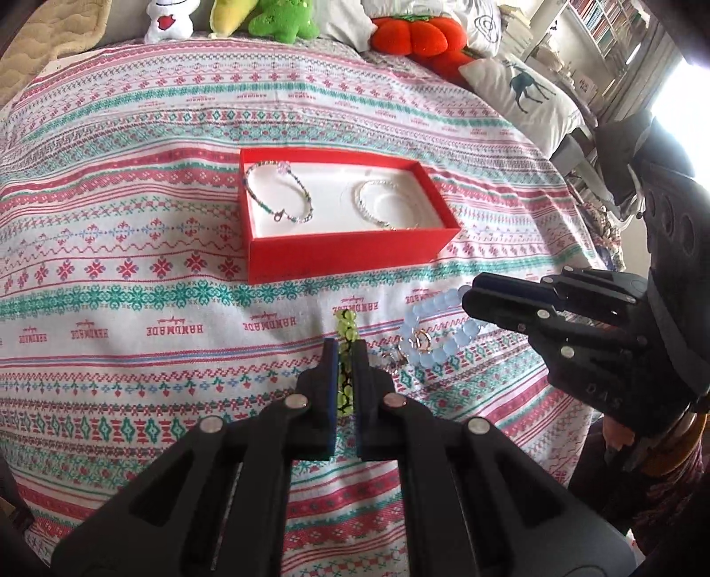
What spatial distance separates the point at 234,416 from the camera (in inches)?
5.93

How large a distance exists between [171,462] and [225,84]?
0.422 m

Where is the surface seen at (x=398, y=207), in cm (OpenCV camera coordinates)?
(5.2, -6.8, 24.7)

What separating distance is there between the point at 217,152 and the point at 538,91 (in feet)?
3.051

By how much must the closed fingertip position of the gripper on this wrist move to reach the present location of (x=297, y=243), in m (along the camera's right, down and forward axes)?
(-0.029, -0.058, 0.041)

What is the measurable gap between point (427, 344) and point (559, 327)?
0.439ft

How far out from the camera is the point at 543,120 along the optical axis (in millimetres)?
552

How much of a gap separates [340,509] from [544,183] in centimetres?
65.0

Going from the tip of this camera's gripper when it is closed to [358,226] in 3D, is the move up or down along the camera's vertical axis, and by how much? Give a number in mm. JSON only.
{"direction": "up", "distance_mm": 78}

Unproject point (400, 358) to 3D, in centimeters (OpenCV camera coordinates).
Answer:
(4.7, 6.4, 21.4)

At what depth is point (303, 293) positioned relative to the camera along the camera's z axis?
0.680 feet

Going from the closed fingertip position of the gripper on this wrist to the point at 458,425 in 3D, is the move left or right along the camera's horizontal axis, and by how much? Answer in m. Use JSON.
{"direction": "right", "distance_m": 0.035}

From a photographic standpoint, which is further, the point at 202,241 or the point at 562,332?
the point at 202,241

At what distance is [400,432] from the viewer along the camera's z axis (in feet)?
0.227

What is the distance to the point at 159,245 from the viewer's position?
0.174m

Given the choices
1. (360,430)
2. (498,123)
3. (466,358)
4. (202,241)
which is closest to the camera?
(360,430)

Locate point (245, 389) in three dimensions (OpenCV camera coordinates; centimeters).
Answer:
(-6.5, 7.2, 16.2)

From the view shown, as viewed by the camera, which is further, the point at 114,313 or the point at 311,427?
the point at 114,313

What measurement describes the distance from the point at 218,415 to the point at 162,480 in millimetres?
116

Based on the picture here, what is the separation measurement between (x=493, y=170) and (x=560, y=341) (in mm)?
459

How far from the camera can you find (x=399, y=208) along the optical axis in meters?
0.247

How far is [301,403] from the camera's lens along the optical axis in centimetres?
7.8

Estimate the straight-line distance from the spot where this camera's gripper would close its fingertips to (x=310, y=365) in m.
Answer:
0.071

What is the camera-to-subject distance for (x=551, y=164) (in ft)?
1.464

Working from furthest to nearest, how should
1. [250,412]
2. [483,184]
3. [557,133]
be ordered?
[557,133] > [483,184] > [250,412]

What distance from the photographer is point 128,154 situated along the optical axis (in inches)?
7.60

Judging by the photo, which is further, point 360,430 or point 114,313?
point 114,313
